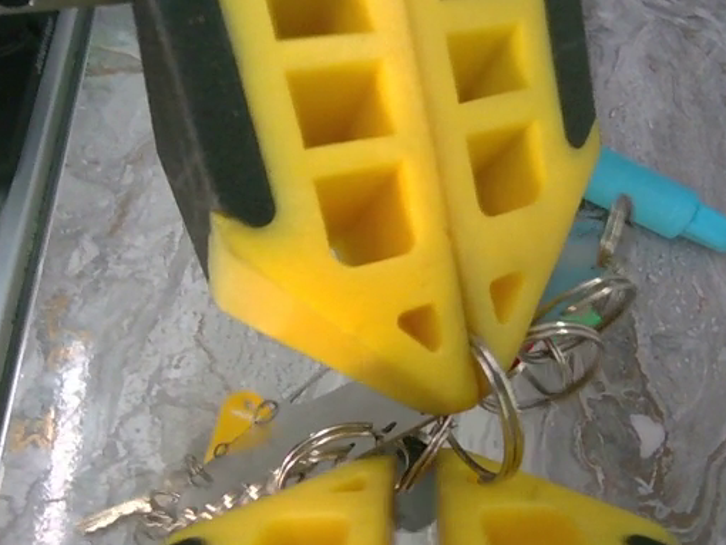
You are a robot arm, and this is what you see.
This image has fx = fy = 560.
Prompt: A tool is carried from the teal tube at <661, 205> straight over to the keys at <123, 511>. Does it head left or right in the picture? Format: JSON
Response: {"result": "left"}

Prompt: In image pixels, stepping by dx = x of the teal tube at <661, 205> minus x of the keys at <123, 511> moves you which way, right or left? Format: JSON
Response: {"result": "right"}

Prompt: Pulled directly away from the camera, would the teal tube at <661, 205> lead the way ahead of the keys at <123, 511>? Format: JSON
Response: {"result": "yes"}

